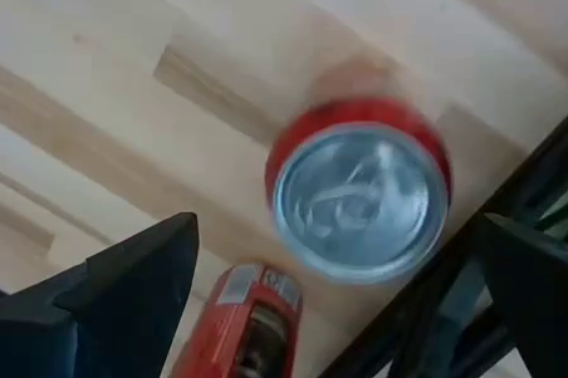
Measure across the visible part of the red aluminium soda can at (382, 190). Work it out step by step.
Actual size: about 5.7 cm
Edge pixels: (265, 190), (450, 190)
Size in pixels = 450 - 265 = 185 px
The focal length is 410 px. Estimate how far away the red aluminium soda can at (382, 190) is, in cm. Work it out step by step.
Depth = focal length * actual size / size in pixels = 410 * 5.7 / 185 = 12.6 cm
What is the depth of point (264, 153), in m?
0.26
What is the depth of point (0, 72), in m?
0.26
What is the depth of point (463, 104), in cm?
23.1
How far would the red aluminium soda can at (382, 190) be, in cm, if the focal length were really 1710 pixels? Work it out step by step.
Depth = focal length * actual size / size in pixels = 1710 * 5.7 / 185 = 52.7 cm
